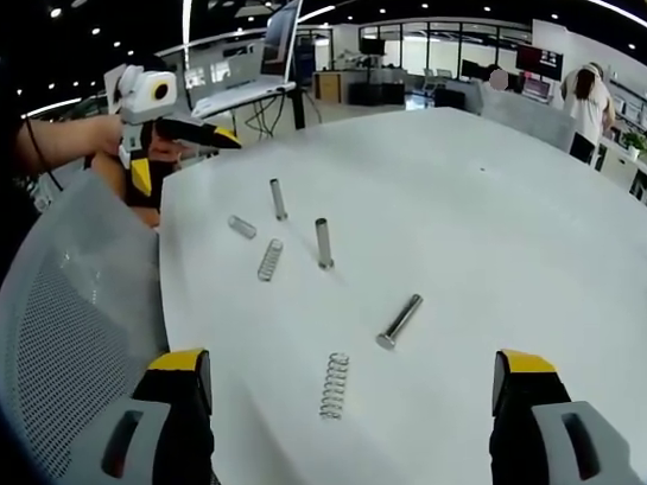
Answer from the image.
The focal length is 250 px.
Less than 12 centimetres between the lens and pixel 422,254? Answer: No
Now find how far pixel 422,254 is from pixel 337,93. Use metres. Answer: 5.197 metres
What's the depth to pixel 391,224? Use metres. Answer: 0.317 metres
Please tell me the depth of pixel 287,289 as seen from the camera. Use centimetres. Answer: 25.2 centimetres
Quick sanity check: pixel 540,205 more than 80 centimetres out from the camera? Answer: No
